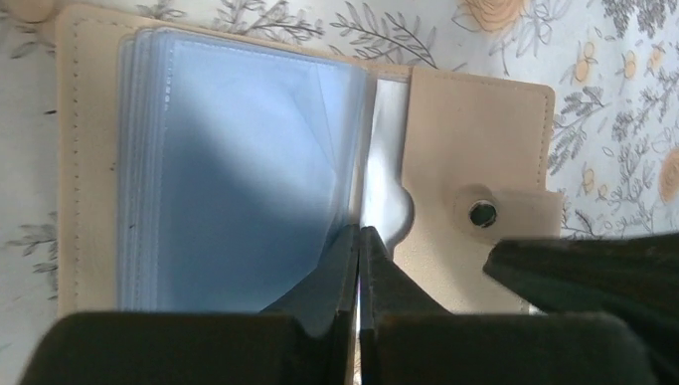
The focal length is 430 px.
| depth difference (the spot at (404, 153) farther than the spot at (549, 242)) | 2.3 cm. |
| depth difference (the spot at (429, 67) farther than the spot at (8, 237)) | 5.1 cm. |
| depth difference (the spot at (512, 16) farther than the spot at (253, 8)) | 5.1 cm. |
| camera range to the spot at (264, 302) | 13.5 cm. |
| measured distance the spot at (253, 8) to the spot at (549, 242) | 11.2 cm. |
